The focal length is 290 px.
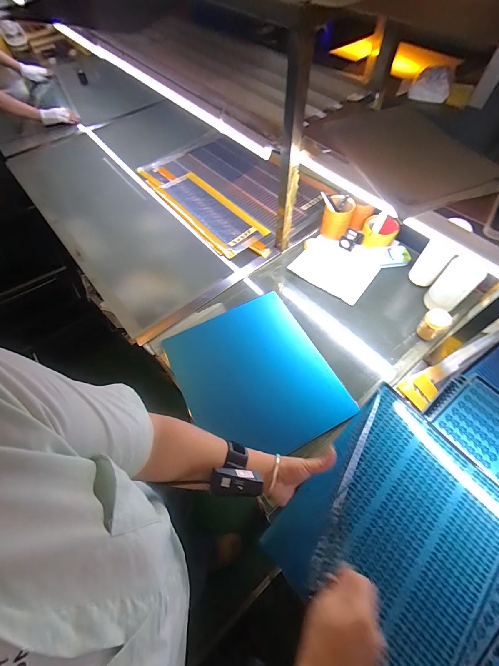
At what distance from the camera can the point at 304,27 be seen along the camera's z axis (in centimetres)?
47.4

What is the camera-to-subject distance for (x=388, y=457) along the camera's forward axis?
532mm

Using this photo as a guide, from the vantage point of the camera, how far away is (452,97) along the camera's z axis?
4.370 feet

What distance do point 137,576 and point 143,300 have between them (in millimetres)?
715

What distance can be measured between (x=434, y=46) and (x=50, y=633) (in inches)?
74.79

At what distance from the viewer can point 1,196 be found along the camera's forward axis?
1.22 metres

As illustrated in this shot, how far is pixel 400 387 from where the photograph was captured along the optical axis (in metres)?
0.66

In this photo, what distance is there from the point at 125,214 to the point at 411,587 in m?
1.40

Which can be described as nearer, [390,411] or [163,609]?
[163,609]

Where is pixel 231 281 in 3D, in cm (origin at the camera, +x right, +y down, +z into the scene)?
(-5.2, -15.0, 82.6)

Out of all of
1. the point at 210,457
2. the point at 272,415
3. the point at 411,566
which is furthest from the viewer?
the point at 272,415

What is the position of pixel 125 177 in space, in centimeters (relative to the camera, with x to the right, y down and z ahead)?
(-63.4, -79.4, 146.3)

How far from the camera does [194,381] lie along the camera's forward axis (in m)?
0.74

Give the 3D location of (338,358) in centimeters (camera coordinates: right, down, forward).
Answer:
(22.0, 6.3, 70.7)

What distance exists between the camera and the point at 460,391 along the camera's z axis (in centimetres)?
63.5

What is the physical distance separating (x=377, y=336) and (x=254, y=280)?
0.37 meters

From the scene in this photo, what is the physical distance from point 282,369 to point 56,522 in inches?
22.05

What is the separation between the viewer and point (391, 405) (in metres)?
0.57

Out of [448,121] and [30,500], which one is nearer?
[30,500]

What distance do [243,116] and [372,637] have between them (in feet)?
3.21

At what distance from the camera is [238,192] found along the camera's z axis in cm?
105.0

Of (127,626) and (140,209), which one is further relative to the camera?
(140,209)

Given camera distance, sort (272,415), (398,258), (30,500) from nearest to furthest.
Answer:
(30,500), (272,415), (398,258)
